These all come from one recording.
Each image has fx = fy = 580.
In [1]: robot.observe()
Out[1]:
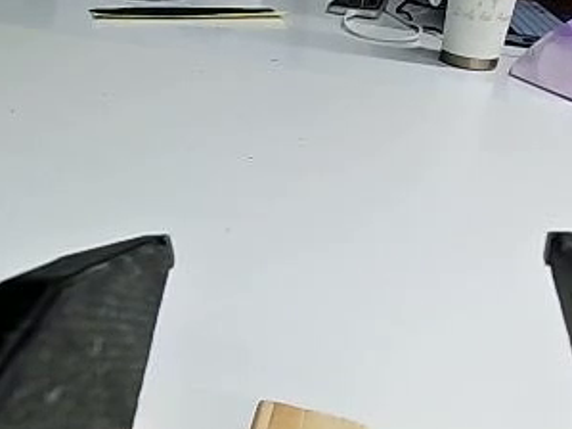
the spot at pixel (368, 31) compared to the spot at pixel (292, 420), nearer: The spot at pixel (292, 420).
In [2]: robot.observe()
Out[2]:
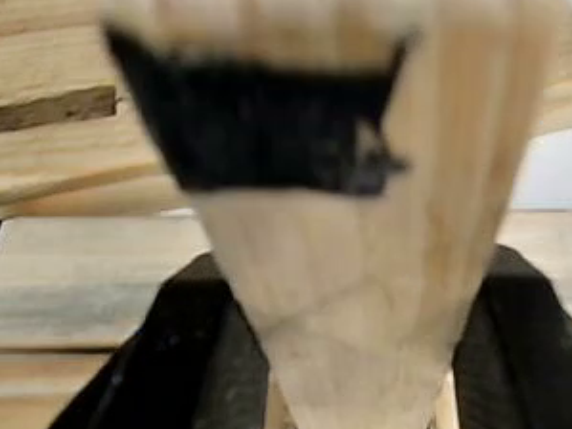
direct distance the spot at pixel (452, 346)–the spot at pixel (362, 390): 18 mm.
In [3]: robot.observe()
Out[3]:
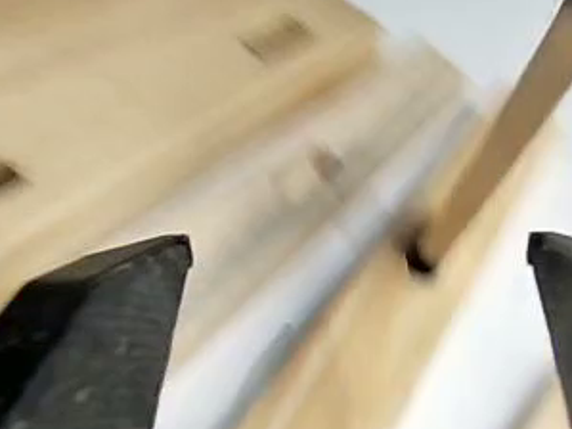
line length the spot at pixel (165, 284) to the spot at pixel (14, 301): 26 mm.
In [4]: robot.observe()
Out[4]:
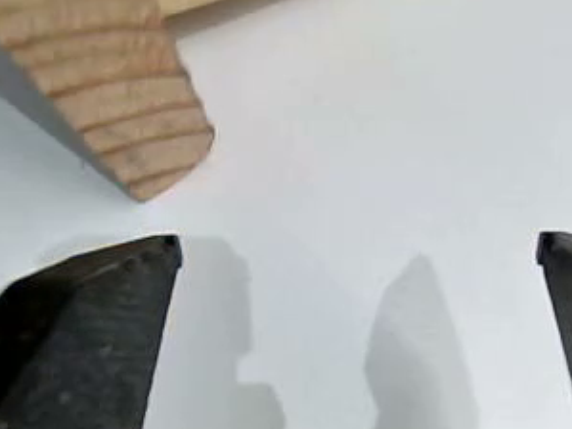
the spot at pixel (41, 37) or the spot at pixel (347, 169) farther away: The spot at pixel (347, 169).
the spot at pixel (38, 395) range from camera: 68 mm.
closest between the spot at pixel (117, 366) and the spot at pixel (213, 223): The spot at pixel (117, 366).
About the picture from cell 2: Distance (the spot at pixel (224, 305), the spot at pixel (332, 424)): 40 mm.
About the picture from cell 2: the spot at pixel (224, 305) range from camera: 71 mm.
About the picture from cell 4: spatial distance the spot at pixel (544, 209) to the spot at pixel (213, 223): 85 mm.
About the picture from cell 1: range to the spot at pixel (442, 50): 593 mm.
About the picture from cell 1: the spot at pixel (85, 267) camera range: 80 mm.
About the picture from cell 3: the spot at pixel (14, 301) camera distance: 75 mm.
